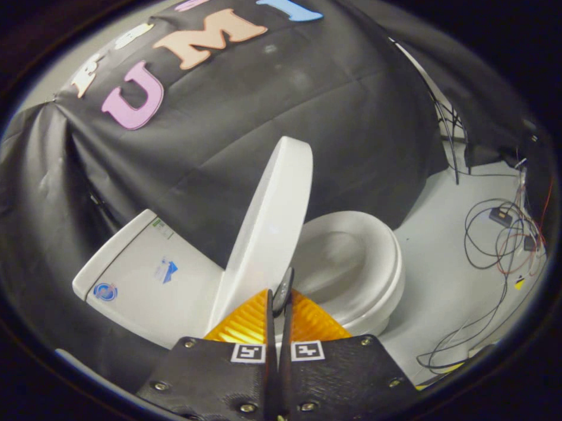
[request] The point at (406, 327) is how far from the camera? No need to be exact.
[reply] 13 inches
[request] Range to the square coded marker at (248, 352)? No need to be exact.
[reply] 2 inches
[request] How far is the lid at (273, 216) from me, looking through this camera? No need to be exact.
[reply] 5 inches
